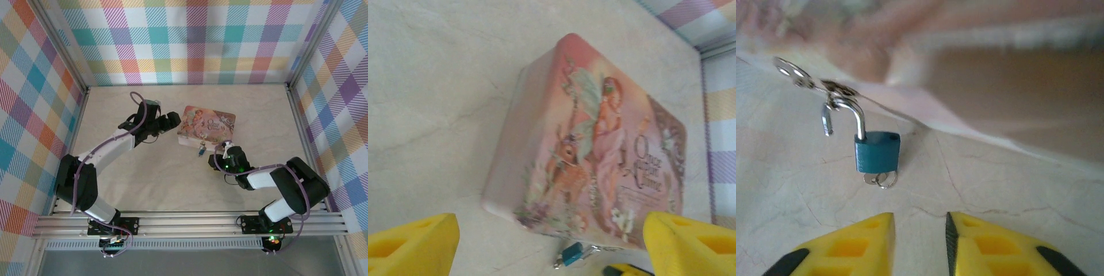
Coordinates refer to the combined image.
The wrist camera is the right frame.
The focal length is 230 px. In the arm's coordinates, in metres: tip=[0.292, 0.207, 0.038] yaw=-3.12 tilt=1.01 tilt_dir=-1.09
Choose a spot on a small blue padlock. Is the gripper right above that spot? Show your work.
Small blue padlock: at (877, 152)
Going straight down, the gripper lands at: (951, 225)
Gap right in the picture ~ -0.028 m
Gap up in the picture ~ 0.037 m
Picture right, in the arm's axes = (cos(yaw), sin(yaw)) = (cos(-3.12), sin(-3.12)) = (-1.000, -0.022)
Picture up, in the arm's axes = (-sin(yaw), cos(yaw)) = (0.022, -1.000)
Move = gap right * picture right + gap up * picture up = -0.028 * (-1.000, -0.022) + 0.037 * (0.022, -1.000) = (0.029, -0.036) m
Goal = tip + move = (0.292, 0.207) + (0.029, -0.036) = (0.321, 0.171) m
Length of the move = sqrt(0.029**2 + (-0.036)**2) = 0.046 m
Lined up (within 0.02 m)? 0.046 >= 0.02, so no
